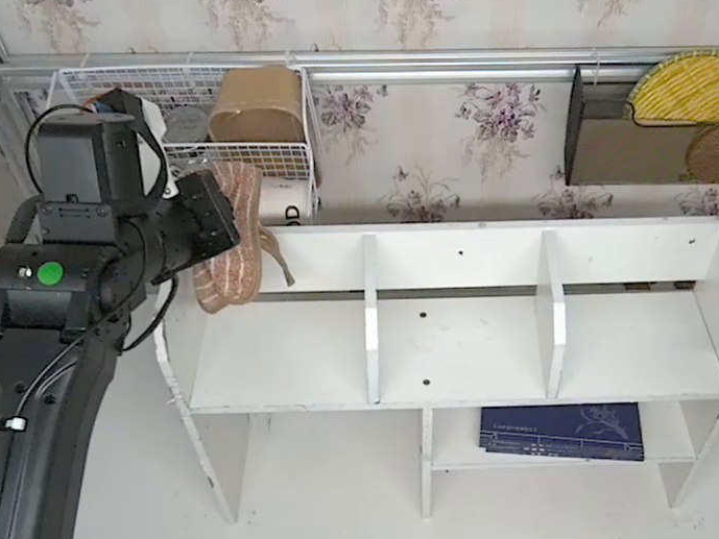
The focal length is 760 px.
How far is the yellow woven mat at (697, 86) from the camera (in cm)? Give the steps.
Edges: (697, 48), (697, 125)
True size ≈ 9.8 cm
Size in the image = 125 − 48 = 77 px
Depth = focal length × true size ÷ size in the image = 760 × 9.8 ÷ 77 = 96.7 cm
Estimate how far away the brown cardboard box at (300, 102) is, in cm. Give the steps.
Edges: (293, 65), (307, 140)
True size ≈ 9.2 cm
Size in the image = √((307 − 293)² + (140 − 65)²) = 76 px
Depth = focal length × true size ÷ size in the image = 760 × 9.2 ÷ 76 = 92.0 cm
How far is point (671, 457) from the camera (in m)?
0.886
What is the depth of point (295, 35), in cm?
96.8
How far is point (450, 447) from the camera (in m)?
0.887
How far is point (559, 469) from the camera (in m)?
1.019
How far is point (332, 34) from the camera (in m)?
0.969
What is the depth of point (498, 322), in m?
0.852
